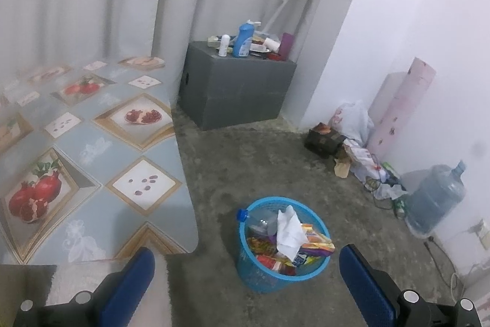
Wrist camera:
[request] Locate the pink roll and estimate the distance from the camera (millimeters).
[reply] (400, 109), 1084 mm
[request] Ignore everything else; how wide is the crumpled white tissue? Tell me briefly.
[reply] Close to 67 mm.
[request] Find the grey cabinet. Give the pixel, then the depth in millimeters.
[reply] (239, 91), 1084 mm
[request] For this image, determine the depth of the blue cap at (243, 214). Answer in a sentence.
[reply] It's 556 mm away.
